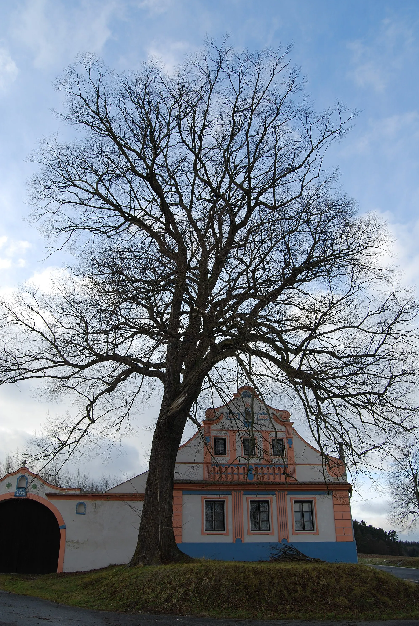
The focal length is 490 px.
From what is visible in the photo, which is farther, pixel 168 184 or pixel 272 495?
pixel 272 495

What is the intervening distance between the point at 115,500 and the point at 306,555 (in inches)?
293

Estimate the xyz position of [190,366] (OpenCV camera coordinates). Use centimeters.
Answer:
(-50, 146, 1331)

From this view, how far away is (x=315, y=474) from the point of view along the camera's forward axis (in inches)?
853

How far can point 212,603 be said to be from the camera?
32.1 ft

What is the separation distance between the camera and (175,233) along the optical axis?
13858 mm

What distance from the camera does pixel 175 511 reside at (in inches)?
792

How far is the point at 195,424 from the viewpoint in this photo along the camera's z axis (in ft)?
41.3

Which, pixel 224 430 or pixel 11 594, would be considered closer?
pixel 11 594

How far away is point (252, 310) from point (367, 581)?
6.60 m

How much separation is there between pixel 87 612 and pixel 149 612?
1165 mm

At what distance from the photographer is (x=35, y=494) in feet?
60.0

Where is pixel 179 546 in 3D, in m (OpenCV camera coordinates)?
(-1.17, 9.29, 19.52)

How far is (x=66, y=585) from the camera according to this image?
13.2 meters

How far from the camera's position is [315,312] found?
36.4ft

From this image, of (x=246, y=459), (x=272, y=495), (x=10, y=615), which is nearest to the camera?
(x=10, y=615)

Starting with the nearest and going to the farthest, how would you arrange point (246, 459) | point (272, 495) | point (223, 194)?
point (246, 459) < point (223, 194) < point (272, 495)

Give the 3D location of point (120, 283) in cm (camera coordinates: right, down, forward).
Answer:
(-201, -66, 1107)

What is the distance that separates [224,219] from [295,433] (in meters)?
12.6

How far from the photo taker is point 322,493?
21222 mm

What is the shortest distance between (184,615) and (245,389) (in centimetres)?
452

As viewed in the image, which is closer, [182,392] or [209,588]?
[209,588]

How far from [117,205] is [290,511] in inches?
570
